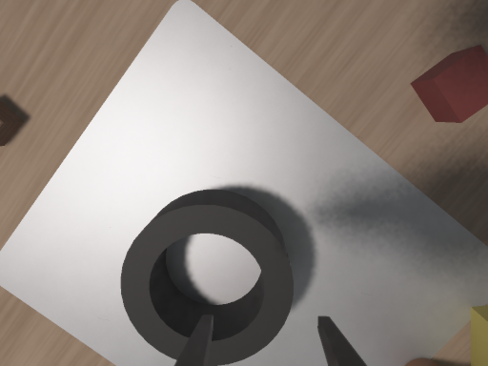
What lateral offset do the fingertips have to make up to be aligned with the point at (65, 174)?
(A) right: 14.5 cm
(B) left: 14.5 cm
B

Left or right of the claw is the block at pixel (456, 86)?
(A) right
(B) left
A

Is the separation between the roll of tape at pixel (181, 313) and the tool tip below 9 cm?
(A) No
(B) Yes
A

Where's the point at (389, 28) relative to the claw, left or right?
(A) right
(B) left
A

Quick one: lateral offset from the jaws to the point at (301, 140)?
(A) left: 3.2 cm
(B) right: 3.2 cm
B

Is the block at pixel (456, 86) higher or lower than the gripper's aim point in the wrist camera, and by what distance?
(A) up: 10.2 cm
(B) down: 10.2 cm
A

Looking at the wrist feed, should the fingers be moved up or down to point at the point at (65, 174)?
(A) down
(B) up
B

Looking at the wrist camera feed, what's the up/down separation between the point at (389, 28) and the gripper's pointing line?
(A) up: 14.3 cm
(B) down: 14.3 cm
A

